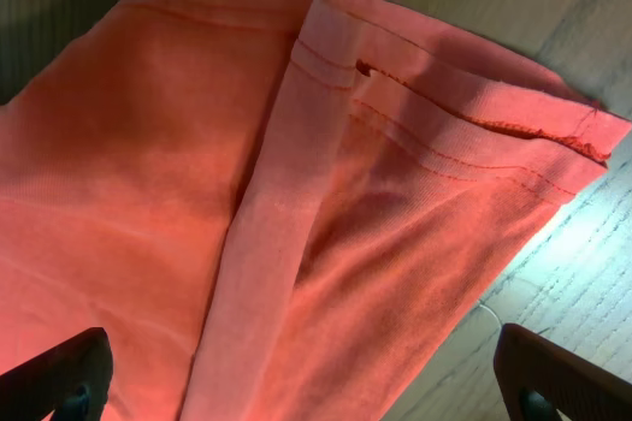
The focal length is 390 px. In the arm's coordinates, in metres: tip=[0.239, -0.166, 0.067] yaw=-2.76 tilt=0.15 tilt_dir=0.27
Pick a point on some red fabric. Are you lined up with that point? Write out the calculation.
Red fabric: pixel (250, 203)
Where the gripper would land: (328, 225)
Offset right in the picture ≈ -0.030 m
Offset up in the picture ≈ 0.012 m
Picture right, in the arm's axes = (cos(yaw), sin(yaw)) = (cos(-2.76), sin(-2.76)) = (-0.928, -0.372)
Picture up, in the arm's axes = (-sin(yaw), cos(yaw)) = (0.372, -0.928)
Move = offset right × picture right + offset up × picture up = -0.030 × (-0.928, -0.372) + 0.012 × (0.372, -0.928) = (0.032, 0.000) m
Goal = tip + move = (0.239, -0.166) + (0.032, 0.000) = (0.271, -0.166) m
Length of the move = √(0.032² + 0.000²) = 0.032 m
Lined up (within 0.02 m)? 0.032 ≥ 0.02, so no
